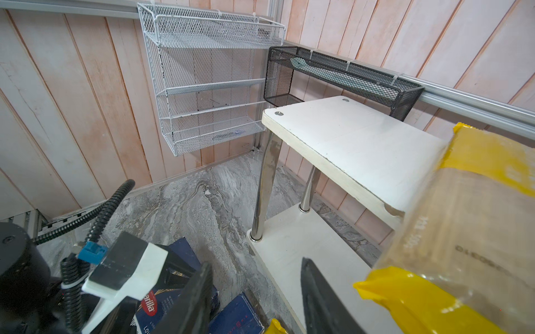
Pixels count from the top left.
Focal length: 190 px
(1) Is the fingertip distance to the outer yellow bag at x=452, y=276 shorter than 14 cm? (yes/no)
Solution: yes
